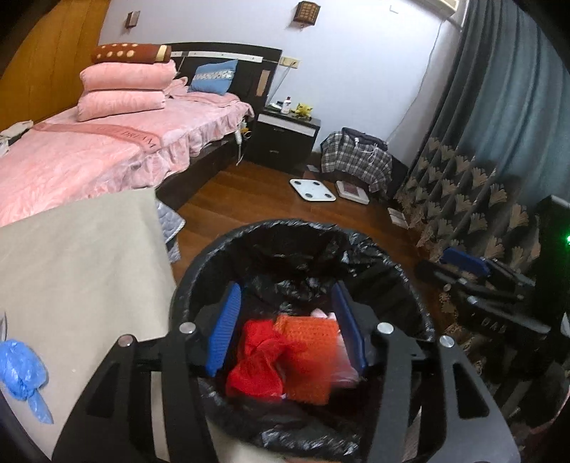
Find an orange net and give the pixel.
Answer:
(309, 356)

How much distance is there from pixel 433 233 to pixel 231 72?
200.1 centimetres

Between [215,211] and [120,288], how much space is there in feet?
3.30

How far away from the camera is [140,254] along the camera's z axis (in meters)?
0.25

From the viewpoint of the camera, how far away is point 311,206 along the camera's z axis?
4.833 ft

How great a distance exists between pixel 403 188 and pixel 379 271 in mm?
1726

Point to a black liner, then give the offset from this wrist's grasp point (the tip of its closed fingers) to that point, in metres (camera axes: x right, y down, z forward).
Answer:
[285,227], offset (-0.002, -0.045, 0.217)

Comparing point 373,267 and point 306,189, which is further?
point 306,189

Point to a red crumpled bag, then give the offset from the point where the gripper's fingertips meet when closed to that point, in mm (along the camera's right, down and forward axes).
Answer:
[257,363], offset (-35, 118, 95)

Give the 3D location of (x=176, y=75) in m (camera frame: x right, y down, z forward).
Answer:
(-1.115, -1.604, 1.571)

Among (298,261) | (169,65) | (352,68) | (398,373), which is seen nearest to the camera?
(398,373)

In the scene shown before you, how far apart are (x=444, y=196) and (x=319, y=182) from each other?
3.304 ft

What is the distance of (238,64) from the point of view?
4.916 feet

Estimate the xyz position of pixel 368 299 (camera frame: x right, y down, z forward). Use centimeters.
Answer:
(13.6, 10.9, 33.6)

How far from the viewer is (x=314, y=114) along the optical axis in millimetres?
1774

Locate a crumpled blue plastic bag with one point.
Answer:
[20,363]

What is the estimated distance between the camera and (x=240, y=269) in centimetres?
32.2

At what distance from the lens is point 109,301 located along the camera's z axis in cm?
18.2

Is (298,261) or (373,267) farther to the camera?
(298,261)

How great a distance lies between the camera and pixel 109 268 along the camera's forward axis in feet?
0.70

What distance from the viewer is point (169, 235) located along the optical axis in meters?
0.45

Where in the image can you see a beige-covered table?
[81, 255]
